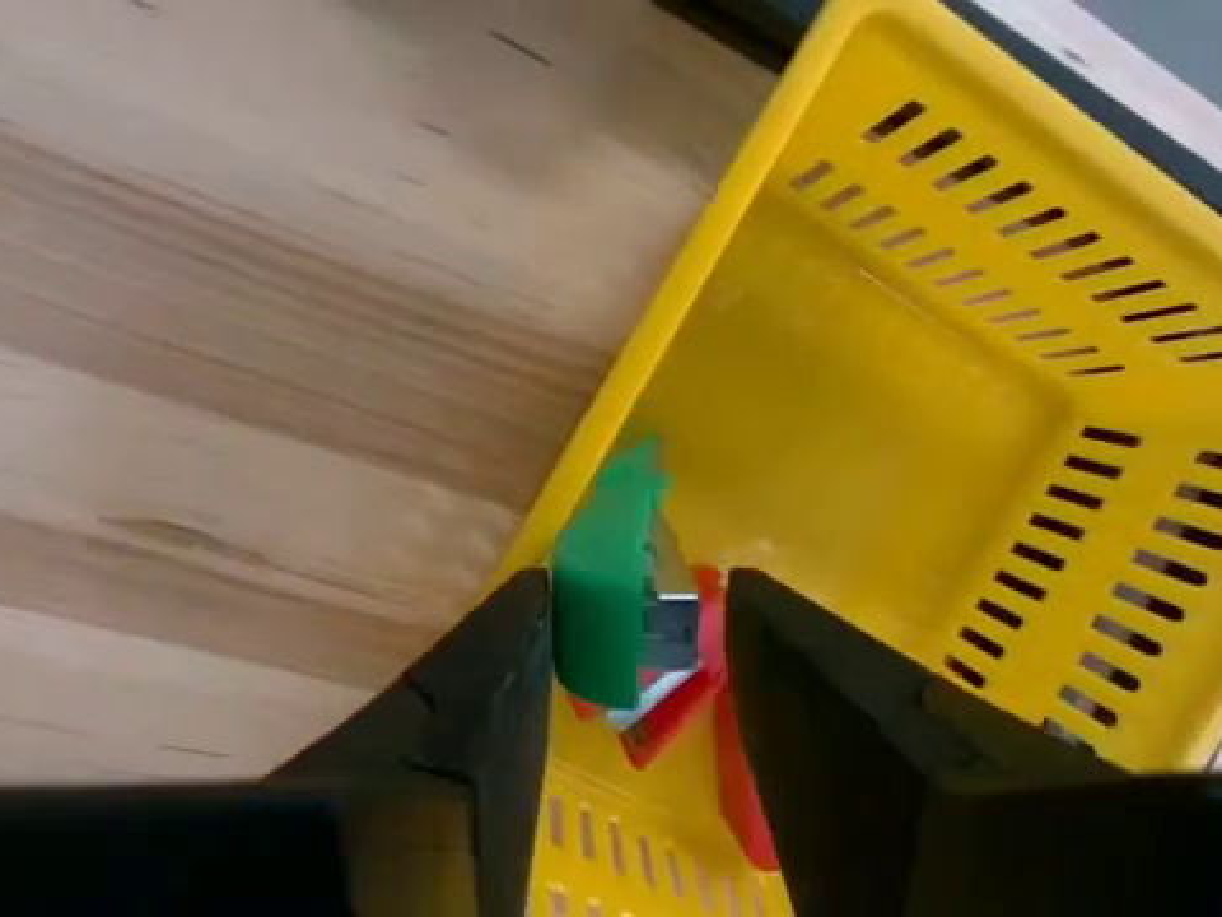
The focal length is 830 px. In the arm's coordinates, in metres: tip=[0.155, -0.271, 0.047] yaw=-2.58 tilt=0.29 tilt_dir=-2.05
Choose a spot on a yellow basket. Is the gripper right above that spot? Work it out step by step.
Yellow basket: pixel (963, 380)
Spot straight below the gripper: (654, 601)
Offset right in the image: about 0.093 m
Offset up in the image: about 0.020 m
Image right, in the arm's axes = (cos(yaw), sin(yaw)) = (cos(-2.58), sin(-2.58)) = (-0.846, -0.533)
Image up, in the arm's axes = (-sin(yaw), cos(yaw)) = (0.533, -0.846)
Move = offset right * image right + offset up * image up = 0.093 * (-0.846, -0.533) + 0.020 * (0.533, -0.846) = (-0.068, -0.066) m
New position = tip + move = (0.155, -0.271) + (-0.068, -0.066) = (0.087, -0.337) m
Length of the move = sqrt((-0.068)^2 + (-0.066)^2) = 0.095 m
Lined up (within 0.02 m)? 0.095 >= 0.02, so no
